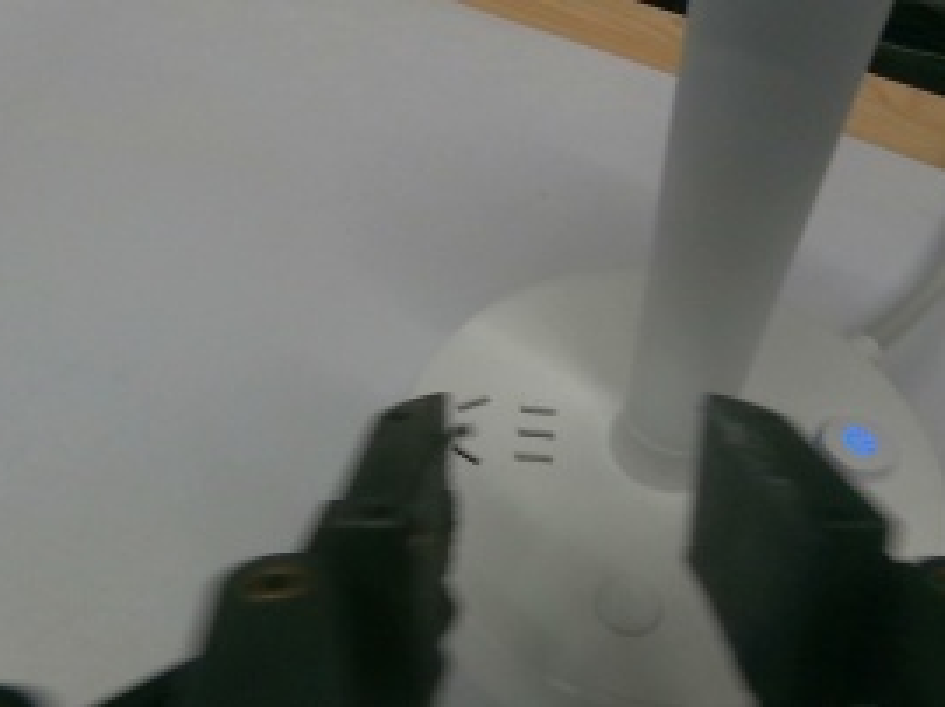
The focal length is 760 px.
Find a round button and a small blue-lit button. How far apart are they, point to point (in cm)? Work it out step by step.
Round button: at (628, 600), depth ~ 14.1 cm
Small blue-lit button: at (852, 442), depth ~ 16.1 cm
Offset in the image plane ~ 5.9 cm
Depth offset = 16.1 - 14.1 = 2.0 cm
Total distance = sqrt(offset in the image plane**2 + depth offset**2) = sqrt(5.9**2 + 2.0**2) = 6.2 cm
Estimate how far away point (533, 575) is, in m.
0.14
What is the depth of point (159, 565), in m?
0.18
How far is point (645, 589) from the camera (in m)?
0.14
